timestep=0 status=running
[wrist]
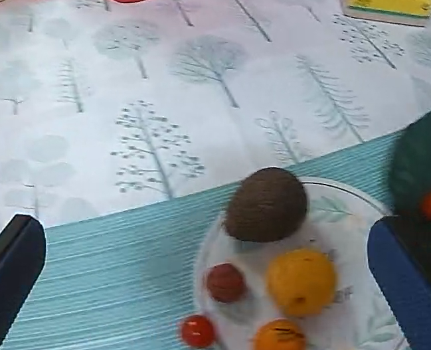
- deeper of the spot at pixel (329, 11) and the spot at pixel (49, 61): The spot at pixel (329, 11)
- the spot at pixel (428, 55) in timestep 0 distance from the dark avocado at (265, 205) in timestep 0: 36.2 cm
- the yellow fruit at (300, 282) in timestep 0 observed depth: 28.4 cm
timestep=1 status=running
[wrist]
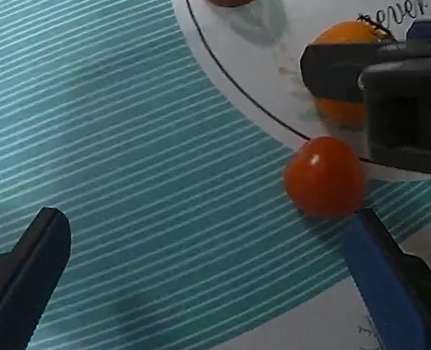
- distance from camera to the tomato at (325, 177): 13.2 cm
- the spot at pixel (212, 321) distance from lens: 14.0 cm
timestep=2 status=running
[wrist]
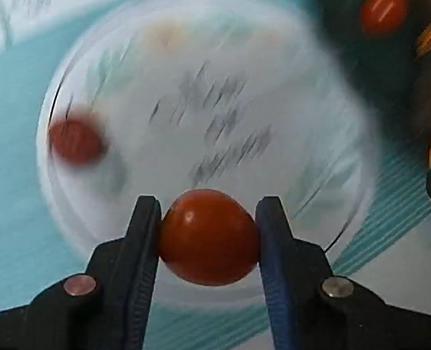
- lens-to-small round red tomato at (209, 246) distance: 10.5 cm
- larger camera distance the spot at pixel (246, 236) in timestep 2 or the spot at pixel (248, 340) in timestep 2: The spot at pixel (248, 340) in timestep 2
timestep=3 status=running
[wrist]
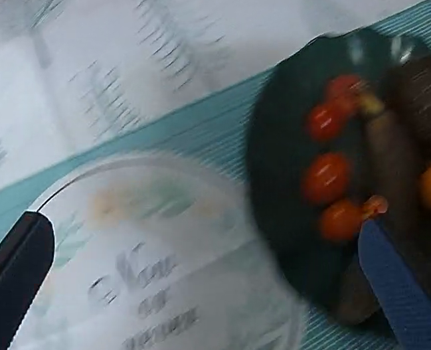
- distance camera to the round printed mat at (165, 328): 24.3 cm
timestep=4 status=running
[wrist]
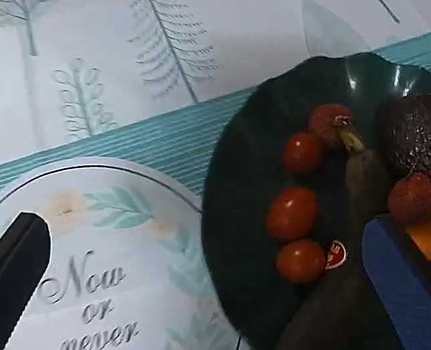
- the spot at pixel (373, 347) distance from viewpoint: 22.8 cm
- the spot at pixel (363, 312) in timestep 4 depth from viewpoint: 21.3 cm
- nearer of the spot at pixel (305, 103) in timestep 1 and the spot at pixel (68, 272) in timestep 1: The spot at pixel (68, 272) in timestep 1
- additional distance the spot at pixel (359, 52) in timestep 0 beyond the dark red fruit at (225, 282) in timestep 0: 18.5 cm
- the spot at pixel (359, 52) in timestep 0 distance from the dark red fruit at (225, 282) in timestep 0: 35.0 cm
